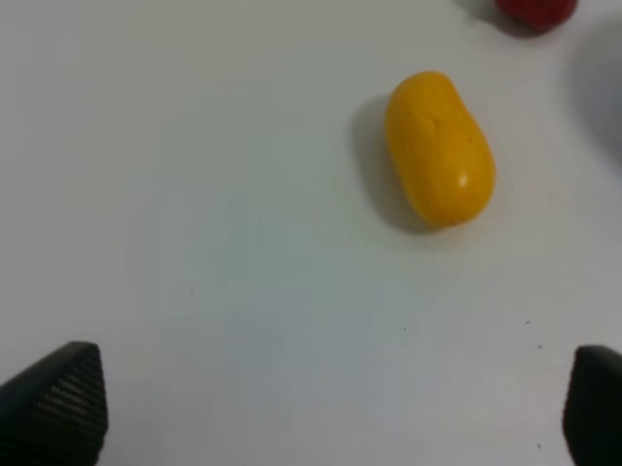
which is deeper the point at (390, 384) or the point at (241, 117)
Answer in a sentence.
The more distant is the point at (241, 117).
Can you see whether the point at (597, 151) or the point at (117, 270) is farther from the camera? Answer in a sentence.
The point at (597, 151) is the more distant one.
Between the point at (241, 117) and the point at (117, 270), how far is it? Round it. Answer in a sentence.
It's about 14cm.
